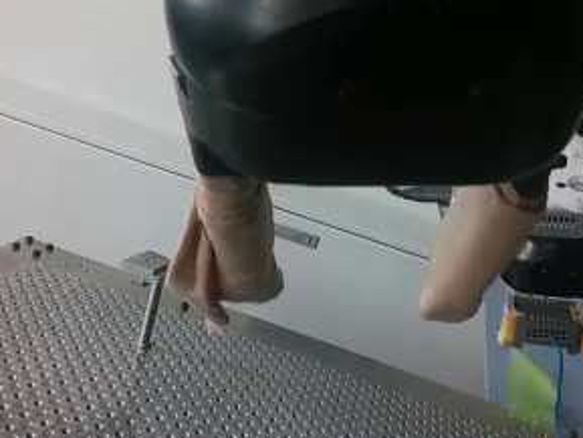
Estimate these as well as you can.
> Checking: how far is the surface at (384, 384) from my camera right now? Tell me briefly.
The camera is 76.0cm from the surface at (384, 384).
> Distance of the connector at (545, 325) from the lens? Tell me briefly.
45.9cm, roughly.
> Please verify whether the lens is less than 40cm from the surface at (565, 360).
No
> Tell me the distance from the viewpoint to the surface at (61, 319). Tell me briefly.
It's 70.1cm away.
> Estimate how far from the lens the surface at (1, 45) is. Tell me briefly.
Its depth is about 150.7cm.
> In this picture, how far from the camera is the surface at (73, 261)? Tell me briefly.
The camera is 84.2cm from the surface at (73, 261).
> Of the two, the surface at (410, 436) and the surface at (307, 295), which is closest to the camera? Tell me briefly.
The surface at (410, 436).
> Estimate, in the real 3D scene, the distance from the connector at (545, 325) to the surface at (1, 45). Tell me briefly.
Best guess: 145.3cm.
